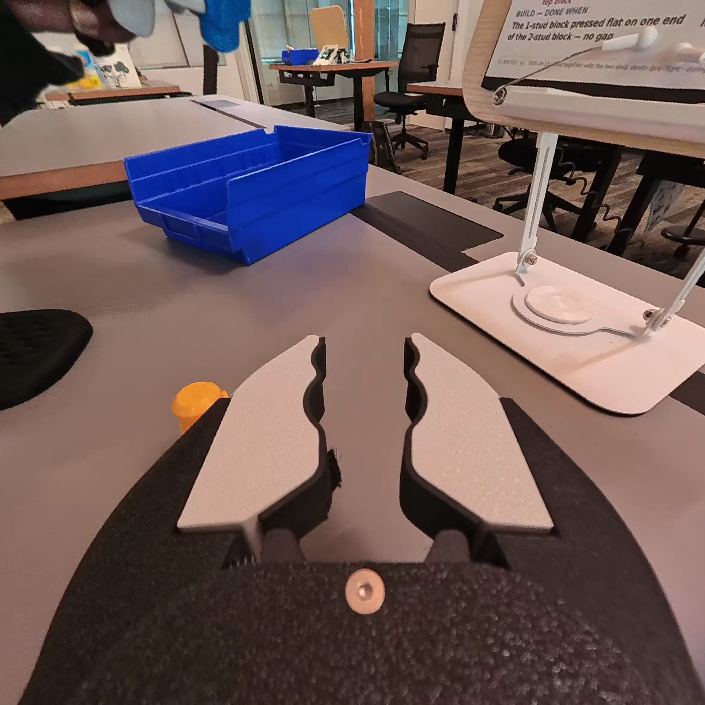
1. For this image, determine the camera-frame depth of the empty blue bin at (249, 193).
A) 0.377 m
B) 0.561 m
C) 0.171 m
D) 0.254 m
A)
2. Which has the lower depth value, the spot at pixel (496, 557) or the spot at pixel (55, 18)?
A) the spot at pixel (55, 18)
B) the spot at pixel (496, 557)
B)
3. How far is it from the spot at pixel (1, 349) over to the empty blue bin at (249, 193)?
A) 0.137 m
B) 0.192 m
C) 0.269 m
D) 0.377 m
C)
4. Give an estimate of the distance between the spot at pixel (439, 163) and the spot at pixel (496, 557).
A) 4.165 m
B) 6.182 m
A)
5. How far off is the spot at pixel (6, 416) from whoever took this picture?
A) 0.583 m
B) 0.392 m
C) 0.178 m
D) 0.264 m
D)
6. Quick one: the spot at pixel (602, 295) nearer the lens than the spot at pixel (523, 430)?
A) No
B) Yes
A)
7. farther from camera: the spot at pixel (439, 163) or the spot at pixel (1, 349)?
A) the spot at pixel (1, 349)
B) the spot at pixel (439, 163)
B)
